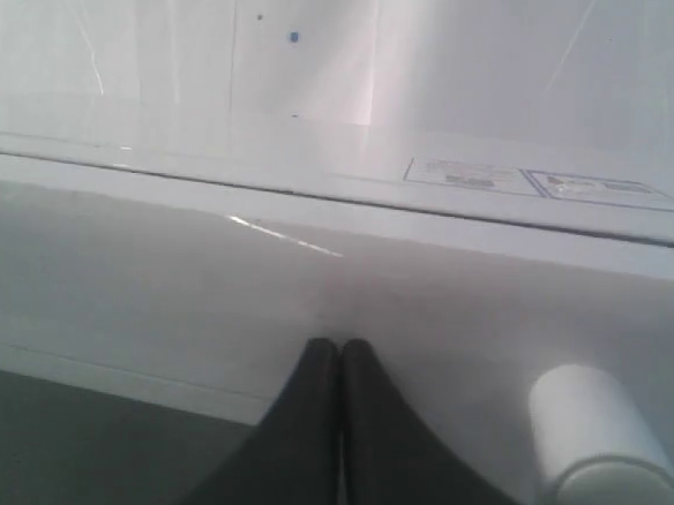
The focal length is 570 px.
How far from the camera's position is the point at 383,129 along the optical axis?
1.861 feet

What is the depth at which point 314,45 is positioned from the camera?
566 millimetres

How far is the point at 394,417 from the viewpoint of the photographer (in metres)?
0.086

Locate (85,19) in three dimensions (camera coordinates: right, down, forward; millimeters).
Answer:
(-267, -249, 601)

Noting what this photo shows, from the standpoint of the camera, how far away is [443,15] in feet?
1.725

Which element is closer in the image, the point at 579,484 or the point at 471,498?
the point at 471,498

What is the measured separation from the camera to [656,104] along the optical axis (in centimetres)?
51.7

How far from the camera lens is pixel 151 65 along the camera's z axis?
603 millimetres

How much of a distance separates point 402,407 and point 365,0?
0.524 m

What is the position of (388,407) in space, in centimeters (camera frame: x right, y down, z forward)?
(0.8, 2.4, 8.9)

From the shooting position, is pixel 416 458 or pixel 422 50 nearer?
pixel 416 458

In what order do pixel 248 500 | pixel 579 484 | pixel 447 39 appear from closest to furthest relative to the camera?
pixel 248 500, pixel 579 484, pixel 447 39

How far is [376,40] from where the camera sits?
0.548 metres

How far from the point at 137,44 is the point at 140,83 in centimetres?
4.0

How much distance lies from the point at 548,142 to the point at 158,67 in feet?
1.335

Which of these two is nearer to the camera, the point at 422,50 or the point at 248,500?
the point at 248,500

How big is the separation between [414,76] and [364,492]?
0.523 metres

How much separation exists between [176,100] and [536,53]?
0.368 m

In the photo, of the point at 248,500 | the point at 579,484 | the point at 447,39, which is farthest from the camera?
the point at 447,39

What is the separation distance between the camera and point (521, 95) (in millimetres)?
531

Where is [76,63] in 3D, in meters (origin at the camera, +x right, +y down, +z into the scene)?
(-0.284, -0.206, 0.618)

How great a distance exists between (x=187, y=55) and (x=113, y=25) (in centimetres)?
8.6

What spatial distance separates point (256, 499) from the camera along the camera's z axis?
0.065 m
